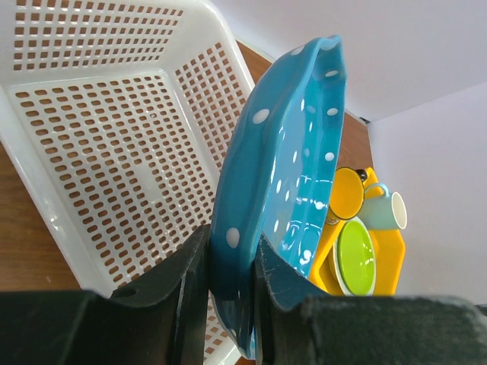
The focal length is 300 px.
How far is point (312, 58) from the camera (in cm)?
12.2
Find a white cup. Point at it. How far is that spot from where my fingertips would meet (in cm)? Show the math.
Where the fingertips would meet: at (231, 234), depth ≈ 14.8 cm
White cup: at (388, 214), depth ≈ 63.5 cm
Forward = object depth − fingertip depth = 63.5 − 14.8 = 48.7 cm
Right of the fingertips ≈ 31.0 cm
Down from the fingertips ≈ 3.8 cm
Distance = √(forward² + right² + down²) = √(48.7² + 31.0² + 3.8²) = 57.9 cm
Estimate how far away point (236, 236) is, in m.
0.107
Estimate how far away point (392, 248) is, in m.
0.755
